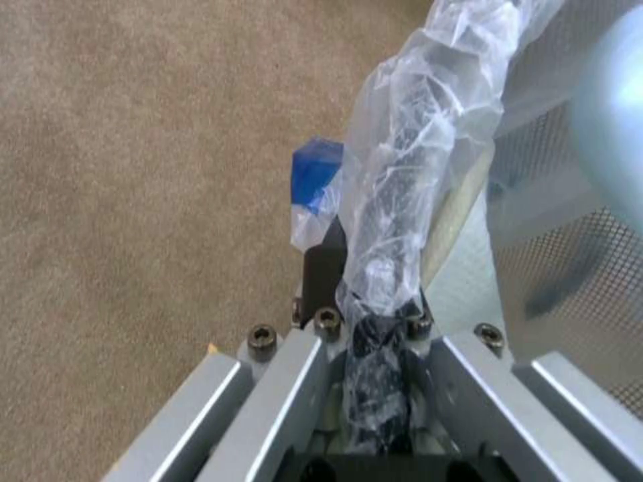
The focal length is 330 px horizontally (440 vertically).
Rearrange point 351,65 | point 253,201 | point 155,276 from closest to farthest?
point 155,276 < point 253,201 < point 351,65

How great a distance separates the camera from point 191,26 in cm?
51.5

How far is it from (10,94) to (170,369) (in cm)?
30.9

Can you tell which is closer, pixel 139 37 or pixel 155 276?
pixel 155 276

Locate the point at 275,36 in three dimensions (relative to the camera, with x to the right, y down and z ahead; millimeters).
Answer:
(-84, -278, 585)

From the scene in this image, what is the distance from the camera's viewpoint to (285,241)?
470 millimetres

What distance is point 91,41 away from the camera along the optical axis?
43.9 cm

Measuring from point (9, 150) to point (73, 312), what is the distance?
0.526 ft

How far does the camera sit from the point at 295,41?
0.602 m

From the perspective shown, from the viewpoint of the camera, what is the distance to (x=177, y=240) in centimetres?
40.7

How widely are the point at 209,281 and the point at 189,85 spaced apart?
0.230m

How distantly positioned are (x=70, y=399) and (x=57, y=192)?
17.5 centimetres

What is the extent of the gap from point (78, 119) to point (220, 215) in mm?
192

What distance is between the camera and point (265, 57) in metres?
0.560

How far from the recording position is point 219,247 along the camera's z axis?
42.8 centimetres

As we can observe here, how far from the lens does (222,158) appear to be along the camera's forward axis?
0.467m

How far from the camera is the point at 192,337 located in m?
0.382

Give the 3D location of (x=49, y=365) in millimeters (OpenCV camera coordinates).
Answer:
(-272, 93, 320)

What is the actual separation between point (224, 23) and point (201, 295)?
355mm

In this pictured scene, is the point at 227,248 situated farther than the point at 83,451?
Yes

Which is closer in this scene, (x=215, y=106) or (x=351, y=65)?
(x=215, y=106)

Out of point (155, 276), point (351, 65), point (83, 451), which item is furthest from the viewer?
point (351, 65)

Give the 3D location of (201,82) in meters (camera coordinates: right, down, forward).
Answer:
(-0.183, -0.182, 0.492)
